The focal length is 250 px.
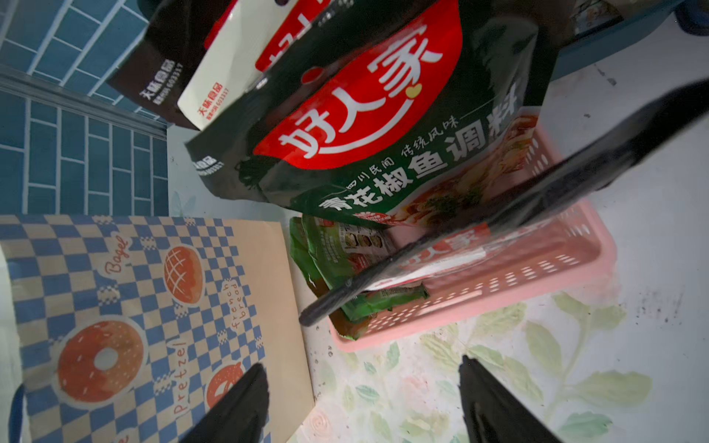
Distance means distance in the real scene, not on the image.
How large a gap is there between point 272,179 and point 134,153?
28.29 inches

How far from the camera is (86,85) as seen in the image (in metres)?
0.523

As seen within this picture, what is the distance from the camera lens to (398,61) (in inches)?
4.20

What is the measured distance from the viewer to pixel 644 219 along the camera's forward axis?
0.736 feet

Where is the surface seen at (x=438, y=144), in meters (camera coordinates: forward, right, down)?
(0.156, 0.052, -0.049)

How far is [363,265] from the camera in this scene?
10.22 inches

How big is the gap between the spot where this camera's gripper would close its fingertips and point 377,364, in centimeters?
27.8

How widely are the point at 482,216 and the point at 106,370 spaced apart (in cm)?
24.3

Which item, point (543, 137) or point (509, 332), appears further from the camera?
point (509, 332)

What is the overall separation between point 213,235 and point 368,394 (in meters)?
0.281

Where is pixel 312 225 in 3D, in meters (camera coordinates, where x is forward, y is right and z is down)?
(0.249, -0.044, -0.002)

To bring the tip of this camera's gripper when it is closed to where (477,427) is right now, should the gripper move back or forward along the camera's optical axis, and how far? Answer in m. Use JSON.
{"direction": "back", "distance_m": 0.019}

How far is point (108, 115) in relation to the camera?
0.590 meters

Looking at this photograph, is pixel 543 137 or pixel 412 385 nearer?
pixel 543 137

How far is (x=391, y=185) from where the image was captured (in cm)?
18.5

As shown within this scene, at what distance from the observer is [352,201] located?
197 millimetres

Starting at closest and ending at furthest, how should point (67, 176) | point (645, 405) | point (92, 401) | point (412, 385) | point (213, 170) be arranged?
point (213, 170) < point (92, 401) < point (645, 405) < point (412, 385) < point (67, 176)

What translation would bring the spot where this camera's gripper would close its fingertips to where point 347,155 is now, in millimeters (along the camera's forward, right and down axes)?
(54, -6, -91)

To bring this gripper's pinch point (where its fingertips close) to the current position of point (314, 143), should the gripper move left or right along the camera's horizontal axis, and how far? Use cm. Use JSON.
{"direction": "left", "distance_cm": 2.4}

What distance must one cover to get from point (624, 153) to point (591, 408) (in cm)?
28.4

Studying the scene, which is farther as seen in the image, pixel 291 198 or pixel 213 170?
pixel 291 198

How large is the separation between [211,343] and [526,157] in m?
0.341

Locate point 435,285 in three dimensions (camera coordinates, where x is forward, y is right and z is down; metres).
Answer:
(0.303, 0.097, 0.065)

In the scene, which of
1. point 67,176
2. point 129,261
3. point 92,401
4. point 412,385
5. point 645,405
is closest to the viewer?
point 92,401

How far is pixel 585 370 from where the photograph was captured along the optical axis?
23.8 centimetres

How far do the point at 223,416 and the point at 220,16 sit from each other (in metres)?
0.160

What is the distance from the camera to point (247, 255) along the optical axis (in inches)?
11.93
